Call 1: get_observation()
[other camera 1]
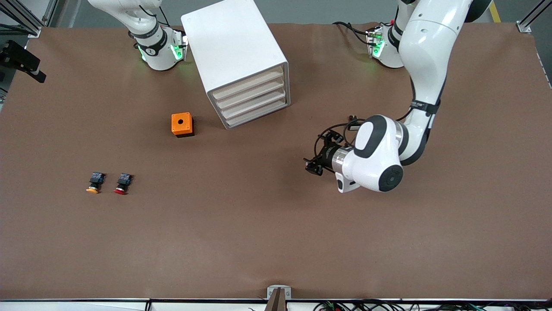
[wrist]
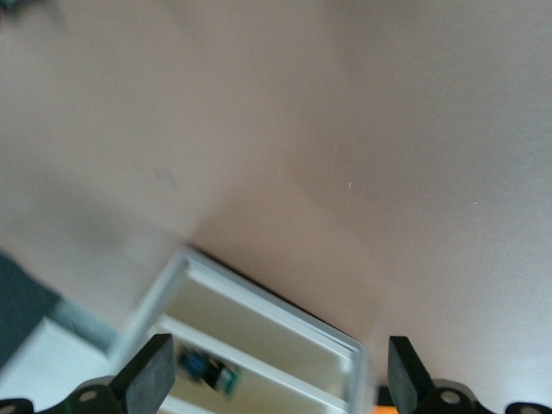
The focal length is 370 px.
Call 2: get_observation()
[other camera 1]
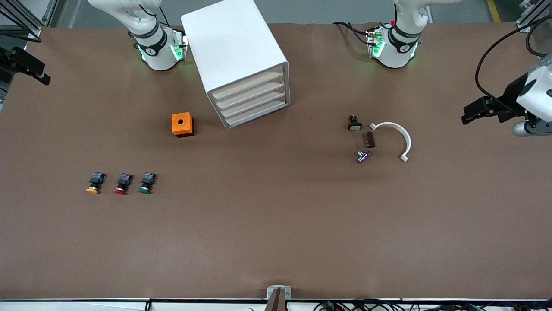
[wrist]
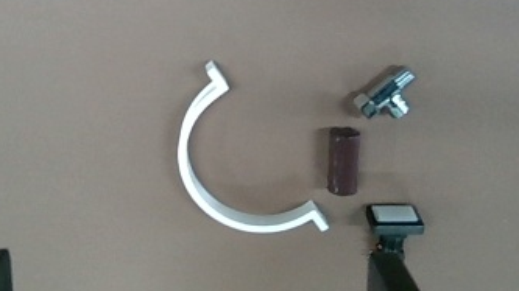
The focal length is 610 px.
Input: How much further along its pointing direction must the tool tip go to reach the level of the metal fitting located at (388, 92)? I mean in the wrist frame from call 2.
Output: About 15.8 in, forward only.
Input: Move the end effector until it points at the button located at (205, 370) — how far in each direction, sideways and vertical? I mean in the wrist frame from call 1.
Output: Adjust 4.2 in left and 5.5 in down.
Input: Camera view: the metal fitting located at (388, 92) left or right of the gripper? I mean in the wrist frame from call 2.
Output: Easy: right.
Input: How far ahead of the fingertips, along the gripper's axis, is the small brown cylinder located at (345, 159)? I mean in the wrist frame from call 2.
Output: Close to 15.8 in.
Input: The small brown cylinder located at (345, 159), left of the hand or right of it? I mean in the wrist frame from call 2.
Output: Right, judging by the image.
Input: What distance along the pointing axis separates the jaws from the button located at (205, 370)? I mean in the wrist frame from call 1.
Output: 9.9 in ahead.
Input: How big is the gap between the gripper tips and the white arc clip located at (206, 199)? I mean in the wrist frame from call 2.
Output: Looks like 16.9 in.
